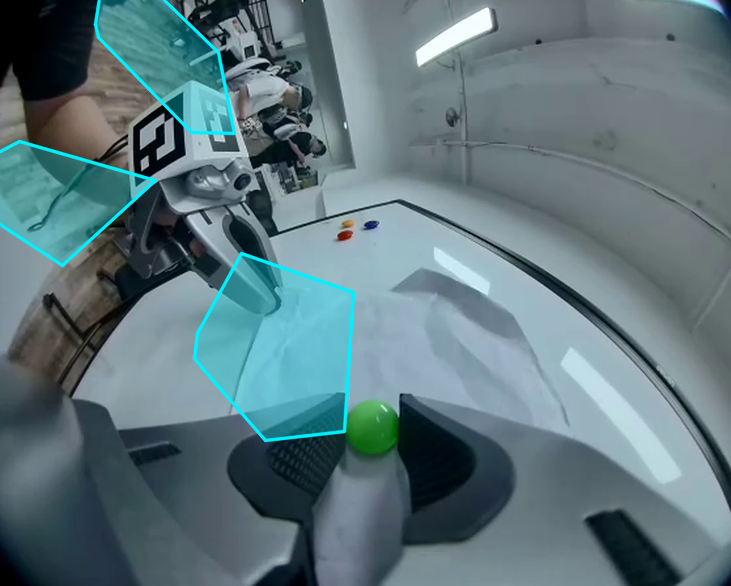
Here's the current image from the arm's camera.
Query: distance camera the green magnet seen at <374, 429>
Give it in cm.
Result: 9.9
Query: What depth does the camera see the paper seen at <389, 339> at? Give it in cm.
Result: 14.8
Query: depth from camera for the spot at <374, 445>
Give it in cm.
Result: 9.6
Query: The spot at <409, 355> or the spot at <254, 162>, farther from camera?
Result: spot at <254, 162>
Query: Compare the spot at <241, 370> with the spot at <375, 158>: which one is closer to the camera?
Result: spot at <241, 370>
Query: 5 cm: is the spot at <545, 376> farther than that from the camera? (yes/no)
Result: yes
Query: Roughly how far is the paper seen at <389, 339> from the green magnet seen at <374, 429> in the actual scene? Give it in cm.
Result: 6.6
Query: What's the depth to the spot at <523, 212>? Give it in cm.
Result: 124.9
